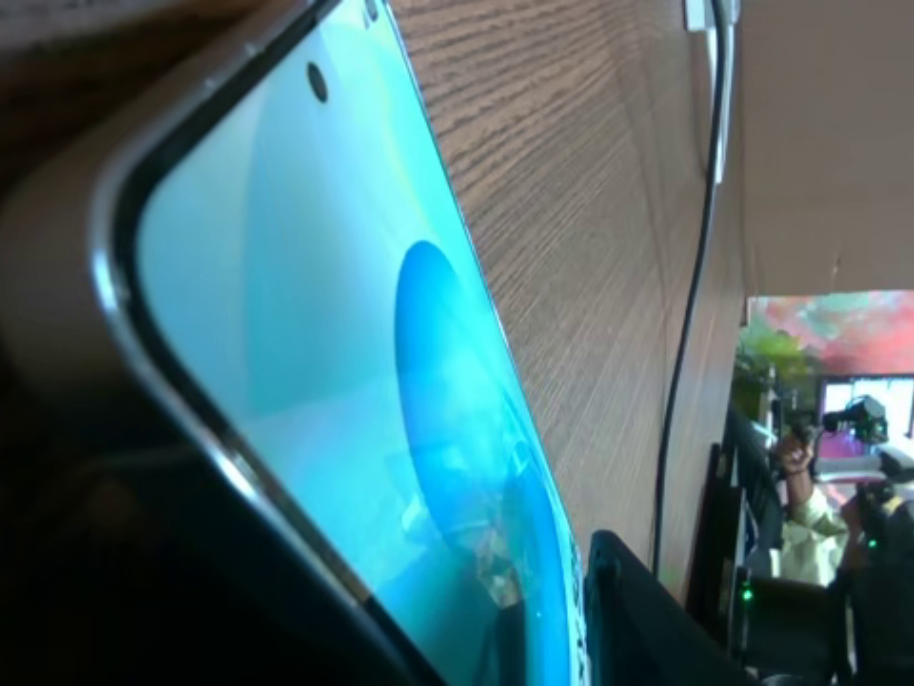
What tool-frame translation puts the tip on the phone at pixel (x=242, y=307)? A rough figure will do.
Answer:
Using the gripper's own axes, the move from the fingertips to the phone is 0.02 m to the left, 0.05 m up and 0.02 m back.
